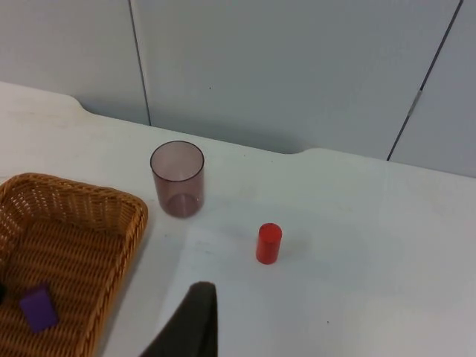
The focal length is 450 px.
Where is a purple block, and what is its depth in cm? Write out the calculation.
Pixel: (35, 304)
Edge pixels: (30, 289), (47, 327)
Apparent span = √((47 − 30)² + (327 − 289)²) = 42 px
Real span ≈ 4.8 cm
Distance = focal length × real span / apparent span = 450 × 4.8 / 42 = 51.4 cm
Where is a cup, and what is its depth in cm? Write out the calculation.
Pixel: (177, 161)
Edge pixels: (177, 140), (177, 216)
Apparent span = 216 − 140 = 76 px
Real span ≈ 10.8 cm
Distance = focal length × real span / apparent span = 450 × 10.8 / 76 = 63.9 cm
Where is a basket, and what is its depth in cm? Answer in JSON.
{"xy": [71, 234], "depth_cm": 61.6}
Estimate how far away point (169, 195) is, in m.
0.597
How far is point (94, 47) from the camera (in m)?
0.698
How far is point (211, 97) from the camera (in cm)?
72.0
